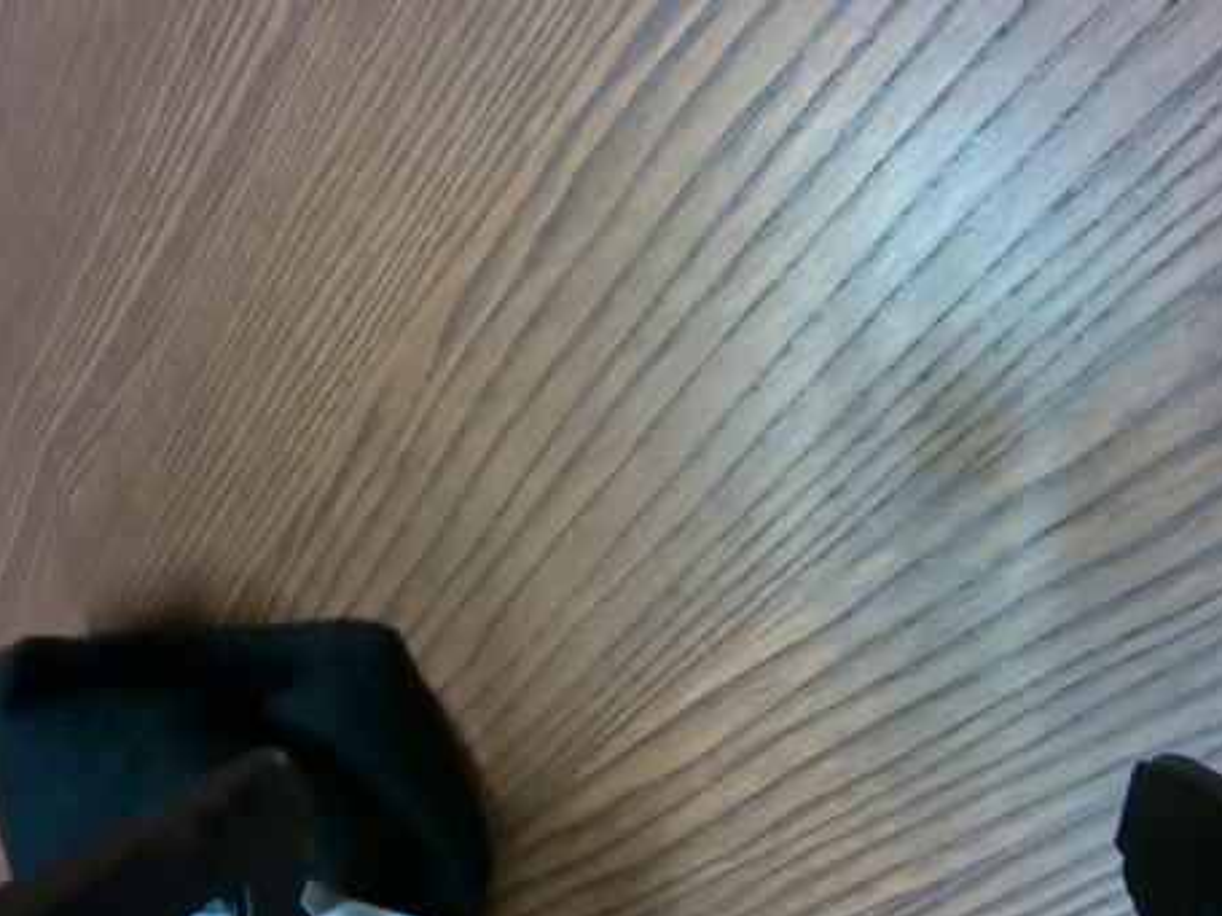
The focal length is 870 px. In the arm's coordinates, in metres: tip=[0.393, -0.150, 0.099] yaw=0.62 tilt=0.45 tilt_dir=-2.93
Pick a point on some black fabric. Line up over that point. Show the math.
Black fabric: pixel (87, 766)
Going straight down, the gripper lands at: (919, 526)
Offset right in the image: about -0.249 m
Offset up in the image: about -0.101 m
Image right, in the arm's axes = (cos(yaw), sin(yaw)) = (cos(0.62), sin(0.62)) = (0.814, 0.581)
Image up, in the arm's axes = (-sin(yaw), cos(yaw)) = (-0.581, 0.814)
Move = offset right * image right + offset up * image up = -0.249 * (0.814, 0.581) + (-0.101) * (-0.581, 0.814) = (-0.144, -0.227) m
Target = tip + move = (0.393, -0.150) + (-0.144, -0.227) = (0.249, -0.377) m
Distance to move = sqrt((-0.144)^2 + (-0.227)^2) = 0.269 m
Lined up to begin with (within 0.02 m)? 0.269 >= 0.02, so no
